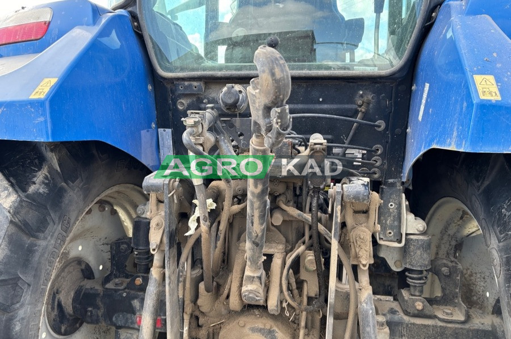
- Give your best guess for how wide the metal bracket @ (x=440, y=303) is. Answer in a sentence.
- For the metal bracket @ (x=440, y=303), the width is 0.22 metres.
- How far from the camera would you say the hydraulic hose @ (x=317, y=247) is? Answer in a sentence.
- The hydraulic hose @ (x=317, y=247) sits 1.68 metres from the camera.
